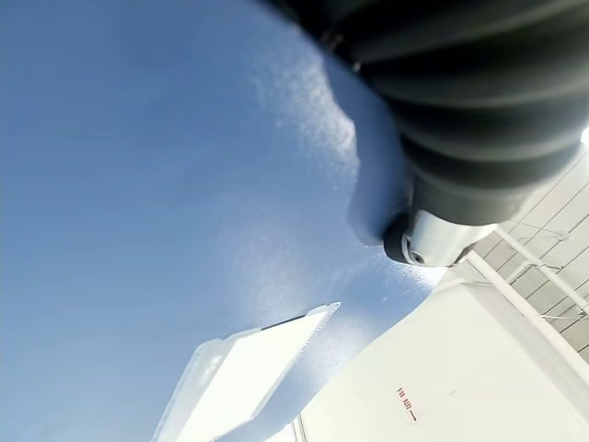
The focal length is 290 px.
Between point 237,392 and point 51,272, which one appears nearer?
point 51,272

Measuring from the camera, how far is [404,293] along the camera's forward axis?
16.8 cm

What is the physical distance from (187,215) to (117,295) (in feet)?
0.085

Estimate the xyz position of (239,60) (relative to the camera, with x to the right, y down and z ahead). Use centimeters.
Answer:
(-1.1, -3.1, 5.1)

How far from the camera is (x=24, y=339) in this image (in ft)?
0.210

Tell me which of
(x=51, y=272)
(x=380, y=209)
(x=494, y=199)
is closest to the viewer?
(x=51, y=272)

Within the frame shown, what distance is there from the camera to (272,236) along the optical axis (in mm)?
85

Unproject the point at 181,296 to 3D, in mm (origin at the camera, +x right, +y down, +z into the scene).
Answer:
(-33, 17, 80)

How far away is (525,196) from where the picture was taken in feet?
0.261

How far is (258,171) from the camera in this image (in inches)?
2.61

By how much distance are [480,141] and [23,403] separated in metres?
0.134

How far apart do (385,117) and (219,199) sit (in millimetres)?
46

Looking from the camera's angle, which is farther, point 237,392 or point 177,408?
point 237,392

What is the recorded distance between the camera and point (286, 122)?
0.062 meters

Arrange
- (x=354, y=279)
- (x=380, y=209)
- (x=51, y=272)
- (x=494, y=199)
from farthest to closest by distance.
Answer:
(x=354, y=279) > (x=380, y=209) > (x=494, y=199) > (x=51, y=272)

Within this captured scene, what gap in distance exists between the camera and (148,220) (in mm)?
60

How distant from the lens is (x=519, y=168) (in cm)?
7.2

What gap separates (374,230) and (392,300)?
69mm

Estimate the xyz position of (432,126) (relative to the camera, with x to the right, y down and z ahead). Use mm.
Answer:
(31, -26, 68)

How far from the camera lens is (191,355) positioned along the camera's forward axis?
0.346ft

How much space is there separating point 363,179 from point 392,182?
1.2 cm

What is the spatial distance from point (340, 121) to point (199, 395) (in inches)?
4.94

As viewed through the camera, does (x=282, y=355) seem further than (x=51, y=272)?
Yes
